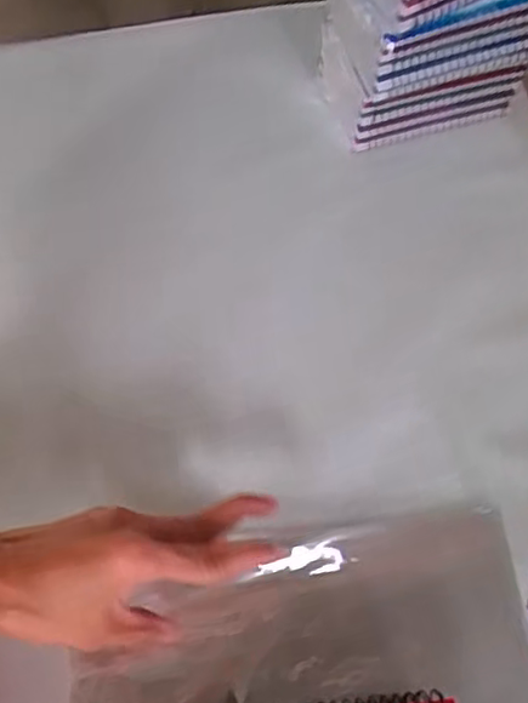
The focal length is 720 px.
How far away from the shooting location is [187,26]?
0.718m

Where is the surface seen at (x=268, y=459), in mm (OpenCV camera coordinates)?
(3, 71, 471)

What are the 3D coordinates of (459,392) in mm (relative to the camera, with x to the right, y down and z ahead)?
(134, 29, 514)

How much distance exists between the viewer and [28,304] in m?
0.525

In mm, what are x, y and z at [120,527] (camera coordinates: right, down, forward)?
(-70, 87, 347)

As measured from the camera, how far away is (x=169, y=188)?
601mm

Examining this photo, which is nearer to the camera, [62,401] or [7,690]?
[7,690]

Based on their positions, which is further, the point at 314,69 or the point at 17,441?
the point at 314,69

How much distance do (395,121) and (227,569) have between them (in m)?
0.391

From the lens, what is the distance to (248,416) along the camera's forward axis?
0.490 metres

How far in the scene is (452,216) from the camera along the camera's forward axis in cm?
58.8

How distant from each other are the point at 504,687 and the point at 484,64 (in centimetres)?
44.1

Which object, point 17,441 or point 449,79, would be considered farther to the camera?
point 449,79

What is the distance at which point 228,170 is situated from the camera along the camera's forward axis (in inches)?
24.34

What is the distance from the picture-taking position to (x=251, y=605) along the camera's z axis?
43.0 cm

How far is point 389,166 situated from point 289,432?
254 mm

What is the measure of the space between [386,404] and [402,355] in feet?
0.143

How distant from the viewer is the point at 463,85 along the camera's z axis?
1.925 ft

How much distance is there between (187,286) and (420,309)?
0.577ft

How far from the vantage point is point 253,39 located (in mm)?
699

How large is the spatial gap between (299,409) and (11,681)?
0.805ft

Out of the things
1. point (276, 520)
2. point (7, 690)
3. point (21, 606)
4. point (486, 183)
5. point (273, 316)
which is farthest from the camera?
point (486, 183)

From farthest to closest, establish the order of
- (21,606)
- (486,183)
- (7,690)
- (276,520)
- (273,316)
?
(486,183)
(273,316)
(276,520)
(7,690)
(21,606)
